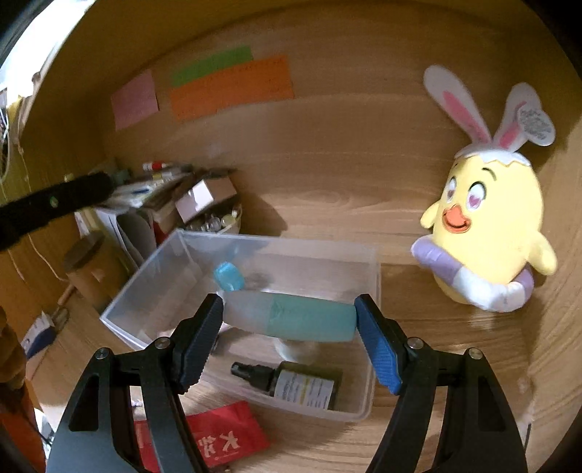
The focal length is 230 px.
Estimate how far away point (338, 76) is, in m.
0.22
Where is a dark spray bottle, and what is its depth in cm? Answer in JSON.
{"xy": [291, 383], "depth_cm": 14.5}
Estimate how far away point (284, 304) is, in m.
0.11
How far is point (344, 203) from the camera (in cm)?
32.4
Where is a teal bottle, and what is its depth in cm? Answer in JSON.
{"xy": [291, 318], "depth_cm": 10.9}
